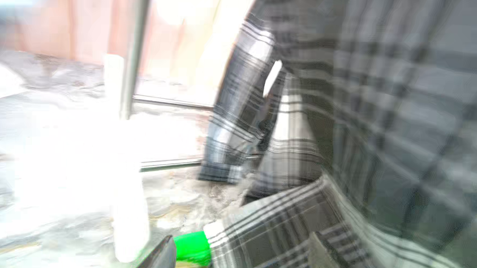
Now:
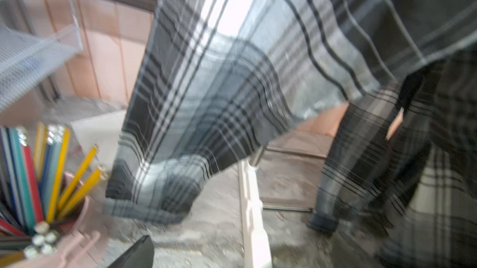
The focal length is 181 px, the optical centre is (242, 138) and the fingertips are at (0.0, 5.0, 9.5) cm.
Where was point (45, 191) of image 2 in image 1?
out of view
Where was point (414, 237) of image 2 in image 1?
[274, 164]
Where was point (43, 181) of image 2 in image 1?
out of view
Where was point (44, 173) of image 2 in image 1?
out of view
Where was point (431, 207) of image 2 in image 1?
[286, 133]
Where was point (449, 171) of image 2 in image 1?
[298, 96]
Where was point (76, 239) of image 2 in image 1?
out of view
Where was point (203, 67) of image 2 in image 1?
out of view
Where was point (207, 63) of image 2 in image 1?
out of view
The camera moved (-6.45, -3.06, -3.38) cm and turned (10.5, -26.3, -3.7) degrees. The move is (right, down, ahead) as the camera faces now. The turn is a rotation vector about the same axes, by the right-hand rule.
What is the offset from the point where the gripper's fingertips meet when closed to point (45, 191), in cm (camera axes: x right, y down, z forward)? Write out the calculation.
Same point in image 1: out of view, so can't triangulate
Depth by eye ≈ 20.2 cm
Right of the camera ≈ -22.1 cm
Down from the camera ≈ 5.5 cm
From the fingertips = (right, down, depth) − fingertips = (-22.1, 5.5, 20.2) − (0.0, 5.0, 9.5) = (-22.1, 0.5, 10.7) cm
Would the fingertips close on that exact spot? no
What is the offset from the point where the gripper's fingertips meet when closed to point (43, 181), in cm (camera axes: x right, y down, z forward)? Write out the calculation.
Same point in image 1: out of view, so can't triangulate
Depth by eye ≈ 20.1 cm
Right of the camera ≈ -22.2 cm
Down from the camera ≈ 4.5 cm
From the fingertips = (right, down, depth) − fingertips = (-22.2, 4.5, 20.1) − (0.0, 5.0, 9.5) = (-22.2, -0.5, 10.6) cm
Would the fingertips close on that exact spot? no
